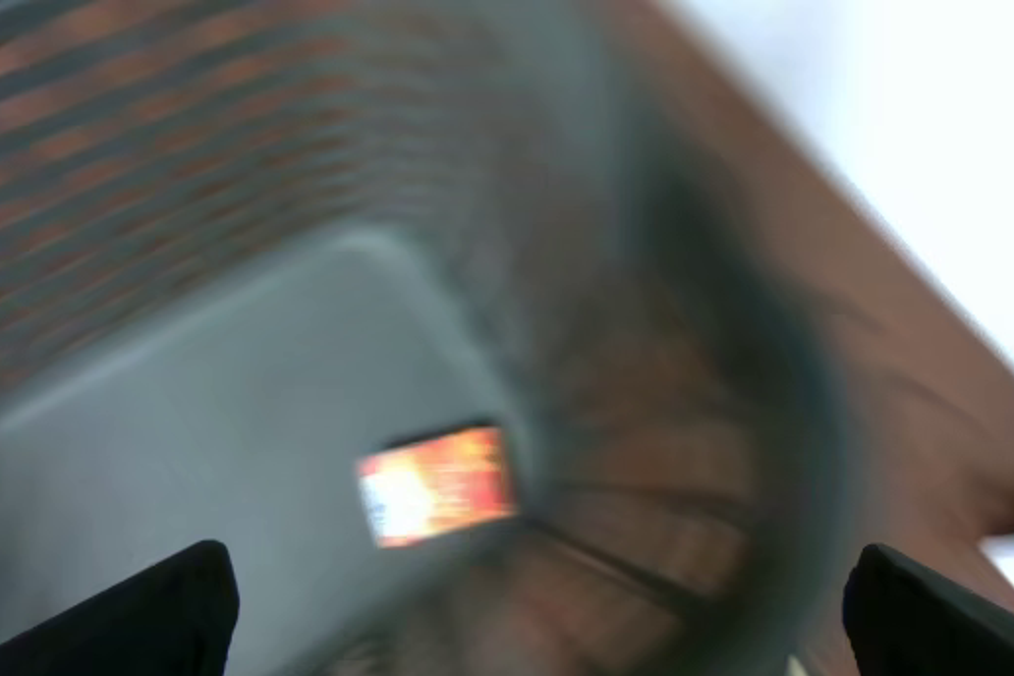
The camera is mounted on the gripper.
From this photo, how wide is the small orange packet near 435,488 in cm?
5.8 cm
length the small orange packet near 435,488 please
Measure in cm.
8.8 cm
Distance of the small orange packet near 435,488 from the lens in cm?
38.4 cm
